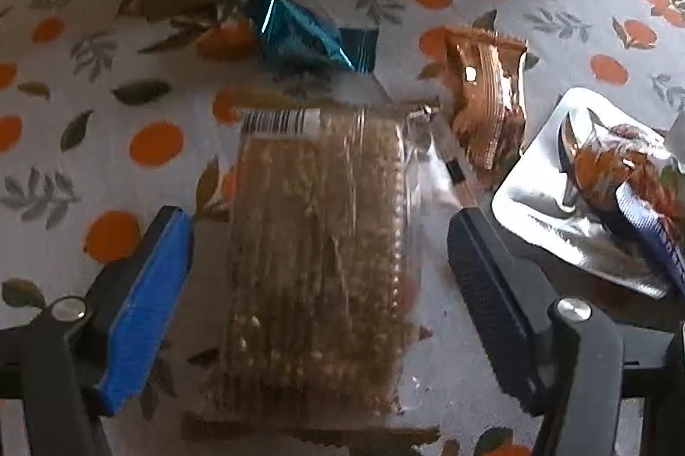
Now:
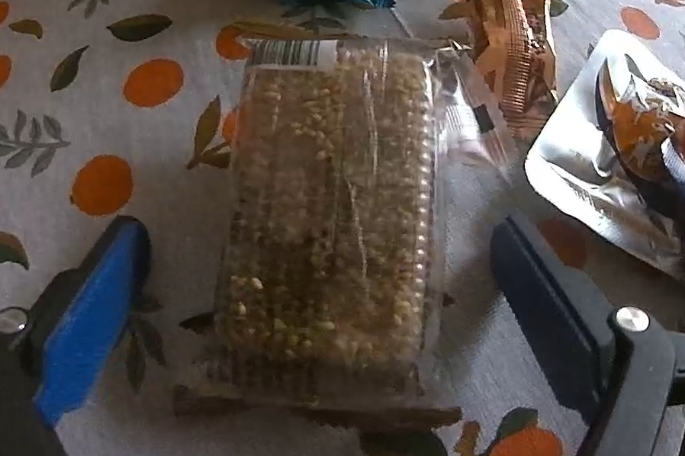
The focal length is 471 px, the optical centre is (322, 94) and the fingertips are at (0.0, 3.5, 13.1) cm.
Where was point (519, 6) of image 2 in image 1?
[496, 63]
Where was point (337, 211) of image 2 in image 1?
[323, 258]
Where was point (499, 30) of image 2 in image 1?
[477, 88]
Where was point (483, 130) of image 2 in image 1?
[455, 182]
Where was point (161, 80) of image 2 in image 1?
[163, 142]
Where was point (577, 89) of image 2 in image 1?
[541, 139]
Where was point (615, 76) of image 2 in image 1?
[577, 126]
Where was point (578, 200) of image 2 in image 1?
[544, 231]
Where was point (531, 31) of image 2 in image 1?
[507, 94]
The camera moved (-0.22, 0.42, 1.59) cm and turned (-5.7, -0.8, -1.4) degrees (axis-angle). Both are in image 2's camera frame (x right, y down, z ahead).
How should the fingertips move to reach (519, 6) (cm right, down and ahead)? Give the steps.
In image 1: (496, 63)
Lens distortion: too large to triangulate
Depth ≈ 14.6 cm
Right of the camera ≈ 6.6 cm
Down from the camera ≈ -3.0 cm
From the fingertips = (right, down, depth) - fingertips = (6.6, -3.0, 14.6) - (0.0, 3.5, 13.1) = (6.6, -6.5, 1.5) cm
Would the fingertips close on that exact spot? no
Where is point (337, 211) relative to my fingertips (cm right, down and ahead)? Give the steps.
In image 1: (323, 258)
Lens distortion: small
Without the rotation = (323, 258) rotated by (5.7, 0.8, 1.4) degrees = (326, 207)
Shift in x = 326 - 337 = -11 px
Pixels from centre = 326 - 322 = 4 px
Depth = (focal length · move right - pixels from centre · move ahead) / shift = (471 · (-0.22) - 4 · 1.59) / (-11) = (-103.62 - 6.36) / (-11) = -109.98 / (-11) = 10.0 cm
Right of the camera = (x - centre x) · depth / focal length = (337 - 322) · 10.0 / 471 = 0.3 cm
Down from the camera = (y - centre y) · depth / focal length = (211 - 94) · 10.0 / 471 = 2.5 cm
From the fingertips = (right, down, depth) - fingertips = (0.3, 2.5, 10.0) - (0.0, 3.5, 13.1) = (0.3, -1.0, -3.1) cm
Would the fingertips close on that exact spot? maybe
